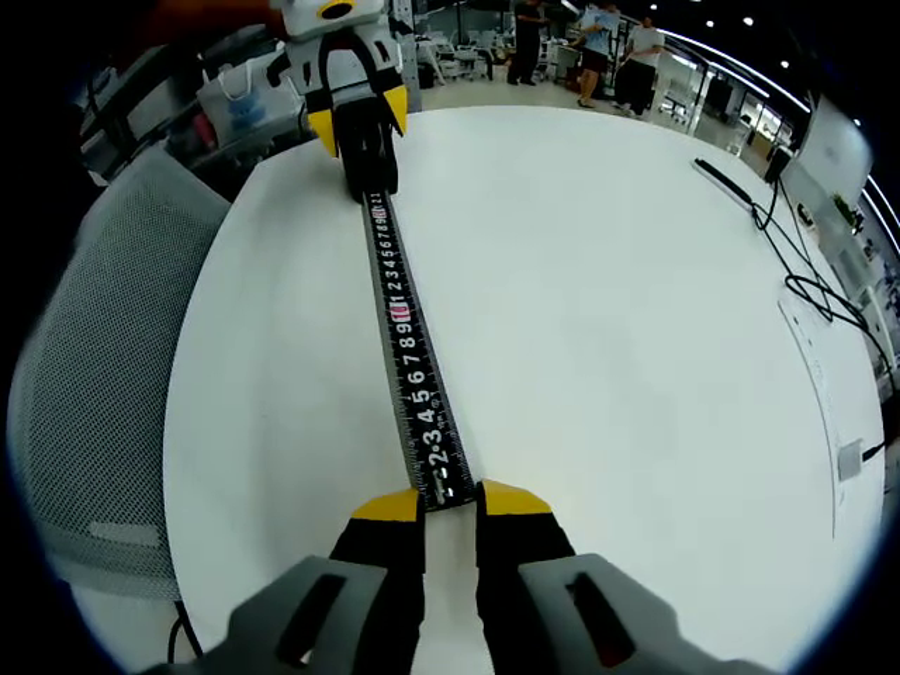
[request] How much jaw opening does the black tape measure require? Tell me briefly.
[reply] Somewhere near 2.5 cm.
